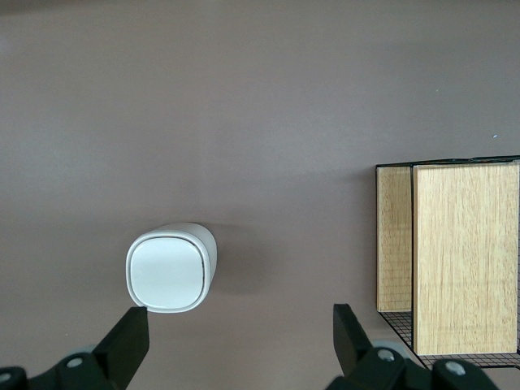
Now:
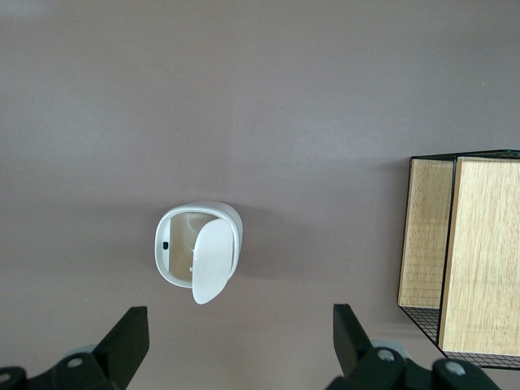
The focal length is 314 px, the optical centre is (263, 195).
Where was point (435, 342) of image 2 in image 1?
[411, 347]
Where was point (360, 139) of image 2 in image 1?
[325, 152]
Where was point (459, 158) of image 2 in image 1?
[415, 167]
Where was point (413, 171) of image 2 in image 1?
[379, 179]
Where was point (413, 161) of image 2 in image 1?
[378, 169]
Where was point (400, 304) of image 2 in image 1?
[378, 309]
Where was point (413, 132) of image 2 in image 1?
[375, 141]
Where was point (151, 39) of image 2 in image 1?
[112, 70]
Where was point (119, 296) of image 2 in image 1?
[100, 328]
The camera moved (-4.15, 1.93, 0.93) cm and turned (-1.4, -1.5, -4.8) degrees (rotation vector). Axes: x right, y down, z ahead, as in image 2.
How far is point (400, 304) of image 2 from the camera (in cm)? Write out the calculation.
Match in image 1: (378, 309)
Lens distortion: small
Corrected for the turn = (378, 309) rotated by (1.4, 1.5, 4.8) degrees = (377, 311)
Parallax in x = 377 - 400 = -23 px
Pixels from centre = 377 - 263 = 114 px
Depth = (focal length * move right - pixels from centre * move ahead) / parallax = (314 * (-4.15) - 114 * 0.93) / (-23) = (-1303.1 - 106.02) / (-23) = -1409.12 / (-23) = 61.3 cm
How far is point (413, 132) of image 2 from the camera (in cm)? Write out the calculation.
Match in image 1: (375, 141)
Lens distortion: small
Corrected for the turn = (375, 141) rotated by (1.4, 1.5, 4.8) degrees = (389, 143)
Parallax in x = 389 - 413 = -24 px
Pixels from centre = 389 - 263 = 126 px
Depth = (focal length * move right - pixels from centre * move ahead) / parallax = (314 * (-4.15) - 126 * 0.93) / (-24) = (-1303.1 - 117.18) / (-24) = -1420.28 / (-24) = 59.2 cm
